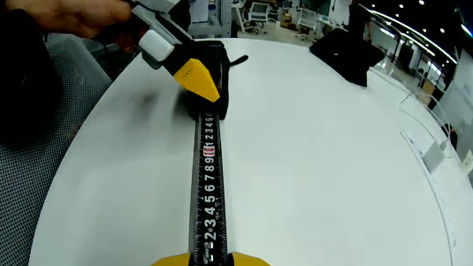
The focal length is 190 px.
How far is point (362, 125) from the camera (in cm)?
23.1
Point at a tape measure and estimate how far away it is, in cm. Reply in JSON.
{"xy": [208, 247], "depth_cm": 11.3}
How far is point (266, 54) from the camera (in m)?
0.400
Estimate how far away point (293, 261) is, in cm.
12.2
